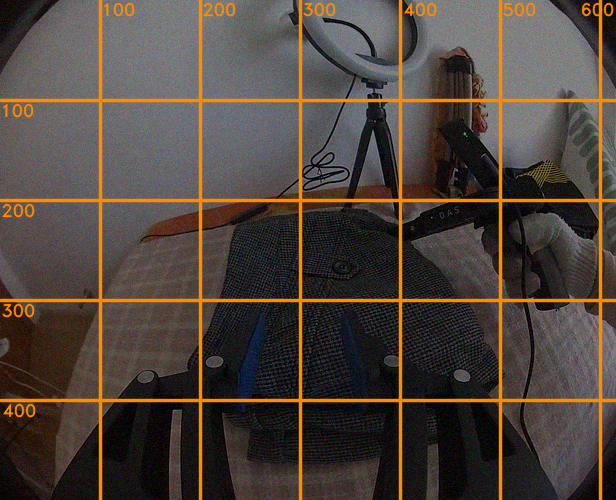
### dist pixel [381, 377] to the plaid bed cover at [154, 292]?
32.0 centimetres

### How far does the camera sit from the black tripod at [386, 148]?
32.6 centimetres

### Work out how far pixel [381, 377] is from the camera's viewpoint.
7.1 centimetres

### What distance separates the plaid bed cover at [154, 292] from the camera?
28.5 centimetres

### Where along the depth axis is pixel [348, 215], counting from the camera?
25.4 centimetres

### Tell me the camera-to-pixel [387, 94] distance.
34.7 centimetres

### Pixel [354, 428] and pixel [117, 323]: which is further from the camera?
pixel [117, 323]

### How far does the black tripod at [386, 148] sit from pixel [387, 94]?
13.6 centimetres

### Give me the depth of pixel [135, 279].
31.3 centimetres

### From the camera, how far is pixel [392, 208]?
37.2 centimetres

